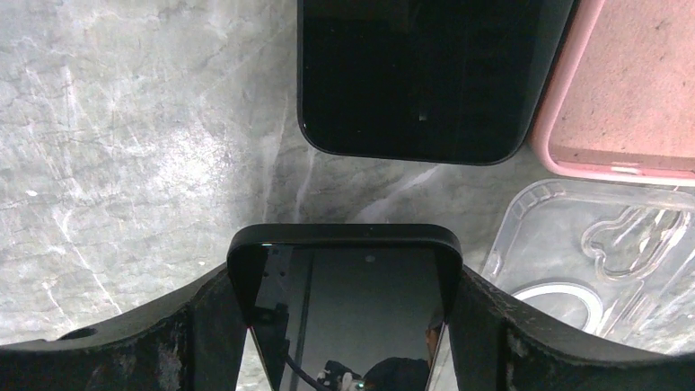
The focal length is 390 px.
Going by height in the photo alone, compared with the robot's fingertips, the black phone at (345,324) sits lower.
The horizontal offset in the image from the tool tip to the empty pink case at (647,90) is 91mm to the right.
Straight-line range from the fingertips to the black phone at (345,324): 24mm.
